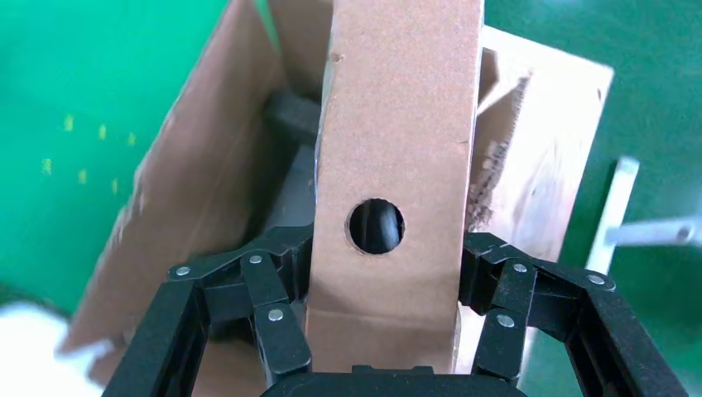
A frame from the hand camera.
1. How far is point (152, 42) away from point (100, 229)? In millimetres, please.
Approx. 288 mm
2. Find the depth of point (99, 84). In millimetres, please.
Approx. 530 mm
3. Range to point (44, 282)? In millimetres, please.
Approx. 510 mm
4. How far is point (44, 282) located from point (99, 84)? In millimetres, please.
Approx. 297 mm
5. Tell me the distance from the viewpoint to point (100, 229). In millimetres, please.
Approx. 513 mm
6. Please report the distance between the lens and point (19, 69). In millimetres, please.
Approx. 530 mm
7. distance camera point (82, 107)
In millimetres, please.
Approx. 526 mm
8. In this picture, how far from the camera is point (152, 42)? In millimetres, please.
Approx. 540 mm
